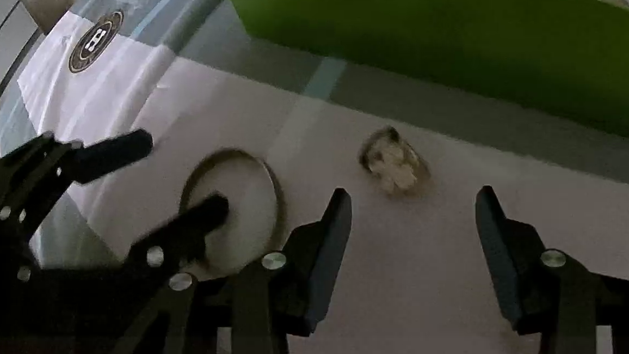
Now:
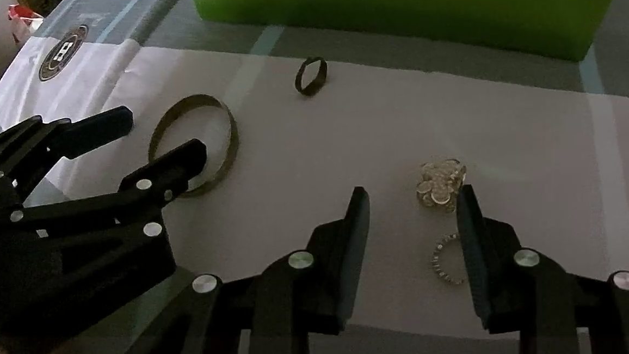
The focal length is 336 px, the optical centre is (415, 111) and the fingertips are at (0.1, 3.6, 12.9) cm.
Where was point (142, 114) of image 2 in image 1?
[174, 146]
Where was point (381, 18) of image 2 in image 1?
[464, 72]
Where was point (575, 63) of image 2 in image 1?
out of view
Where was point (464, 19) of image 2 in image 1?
[562, 90]
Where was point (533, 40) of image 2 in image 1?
out of view
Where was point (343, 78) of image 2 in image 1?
[420, 154]
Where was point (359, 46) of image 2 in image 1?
[437, 105]
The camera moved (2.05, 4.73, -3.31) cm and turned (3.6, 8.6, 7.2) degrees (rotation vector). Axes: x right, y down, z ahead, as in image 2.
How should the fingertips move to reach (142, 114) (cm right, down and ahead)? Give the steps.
Match in image 1: (174, 146)
Lens distortion: too large to triangulate
Estimated depth ≈ 16.2 cm
Right of the camera ≈ -17.5 cm
Down from the camera ≈ 0.2 cm
Offset = (right, down, depth) - fingertips = (-17.5, 0.2, 16.2) - (0.1, 3.6, 12.9) = (-17.6, -3.4, 3.3) cm
Is that point where the fingertips would close? no
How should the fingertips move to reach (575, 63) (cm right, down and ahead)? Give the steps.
Match in image 1: out of view, so can't triangulate
Estimated depth ≈ 19.9 cm
Right of the camera ≈ 10.4 cm
Down from the camera ≈ -3.1 cm
Offset = (right, down, depth) - fingertips = (10.4, -3.1, 19.9) - (0.1, 3.6, 12.9) = (10.3, -6.7, 7.0) cm
Is that point where the fingertips would close? no
